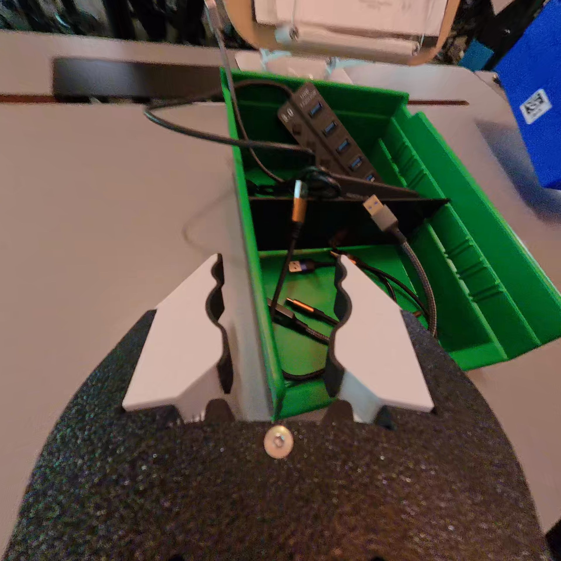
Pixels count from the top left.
A straight line from the surface at [309, 302] to the surface at [394, 483] would be 0.197 meters long.
When the surface at [309, 302] and the surface at [524, 123] are compared by distance to the camera, the closer is the surface at [309, 302].
From the viewpoint of this photo, the surface at [502, 246] is 0.190 meters away.
The real-world distance between the surface at [502, 246] and the surface at [501, 65] is approximately 0.488 meters.
A string stretched from the surface at [301, 314] to the surface at [524, 123] would measure 0.511 meters.
Seen from the camera, the surface at [301, 314] lies at a depth of 0.233 meters.
Depth-wise, of the surface at [338, 332] and the surface at [501, 65], the nearer is the surface at [338, 332].
The depth of the surface at [394, 483] is 0.044 meters.
